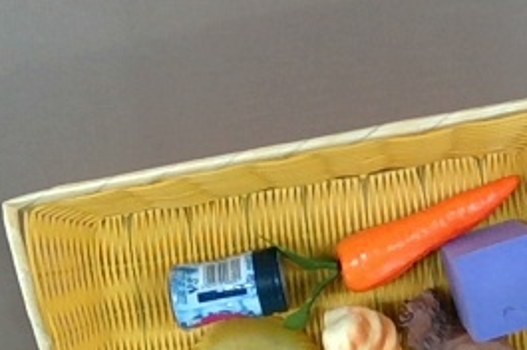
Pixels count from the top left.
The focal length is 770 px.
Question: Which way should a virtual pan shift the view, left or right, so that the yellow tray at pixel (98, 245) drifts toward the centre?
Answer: left

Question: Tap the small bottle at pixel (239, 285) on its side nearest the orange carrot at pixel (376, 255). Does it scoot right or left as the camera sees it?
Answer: left

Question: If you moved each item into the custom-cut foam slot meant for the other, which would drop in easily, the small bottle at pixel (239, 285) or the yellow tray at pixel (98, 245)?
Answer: the small bottle

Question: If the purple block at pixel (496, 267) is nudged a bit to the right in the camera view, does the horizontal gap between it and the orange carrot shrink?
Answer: no

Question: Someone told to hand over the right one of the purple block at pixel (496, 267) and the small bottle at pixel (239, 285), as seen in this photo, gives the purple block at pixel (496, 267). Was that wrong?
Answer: no

